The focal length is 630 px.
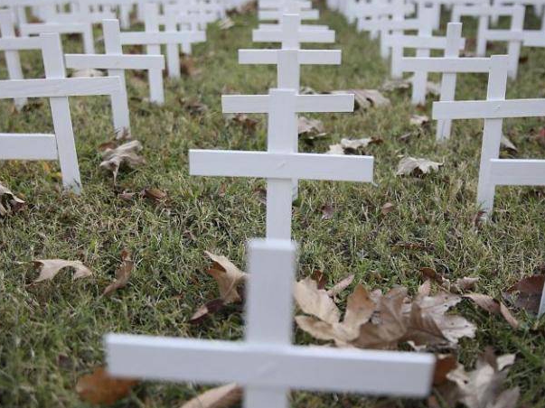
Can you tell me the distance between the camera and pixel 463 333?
1.85m

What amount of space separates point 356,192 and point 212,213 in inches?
26.7

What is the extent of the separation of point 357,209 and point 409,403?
1.19m

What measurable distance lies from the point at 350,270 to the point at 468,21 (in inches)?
330

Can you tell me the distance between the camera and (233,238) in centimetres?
250

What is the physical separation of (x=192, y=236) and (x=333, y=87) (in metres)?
2.67

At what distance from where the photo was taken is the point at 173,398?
168 cm

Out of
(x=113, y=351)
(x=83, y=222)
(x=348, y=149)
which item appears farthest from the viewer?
(x=348, y=149)

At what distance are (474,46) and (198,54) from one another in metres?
3.10

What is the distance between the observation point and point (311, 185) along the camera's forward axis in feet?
9.56

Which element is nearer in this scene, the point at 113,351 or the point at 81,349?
the point at 113,351

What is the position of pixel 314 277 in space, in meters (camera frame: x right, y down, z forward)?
(0.15, 0.26, 2.20)

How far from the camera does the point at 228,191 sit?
284 cm

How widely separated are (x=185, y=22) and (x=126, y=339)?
206 inches

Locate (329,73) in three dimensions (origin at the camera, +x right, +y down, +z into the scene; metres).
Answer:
(0.48, -1.10, 5.25)

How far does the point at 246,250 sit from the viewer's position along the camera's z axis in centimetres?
239

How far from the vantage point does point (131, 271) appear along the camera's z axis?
2211 millimetres

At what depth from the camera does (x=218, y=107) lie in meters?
4.13

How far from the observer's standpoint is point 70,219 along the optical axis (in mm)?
2629

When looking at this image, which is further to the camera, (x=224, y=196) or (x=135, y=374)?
(x=224, y=196)

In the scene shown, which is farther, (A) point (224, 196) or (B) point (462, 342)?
(A) point (224, 196)

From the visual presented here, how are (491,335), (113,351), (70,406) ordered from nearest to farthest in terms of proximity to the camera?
(113,351) < (70,406) < (491,335)

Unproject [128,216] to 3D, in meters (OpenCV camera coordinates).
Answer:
(-0.60, 0.05, 2.64)
